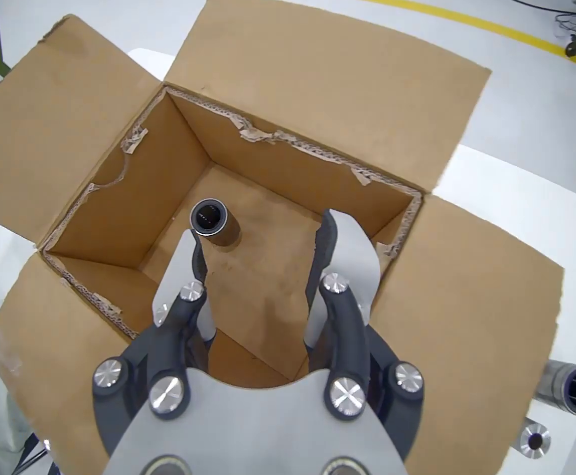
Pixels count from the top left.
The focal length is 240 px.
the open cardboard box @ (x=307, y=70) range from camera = 22.4 centimetres
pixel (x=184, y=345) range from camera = 7.3 centimetres
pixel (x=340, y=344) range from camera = 7.3 centimetres
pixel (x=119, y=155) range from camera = 24.7 centimetres
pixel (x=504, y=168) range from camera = 36.7 centimetres
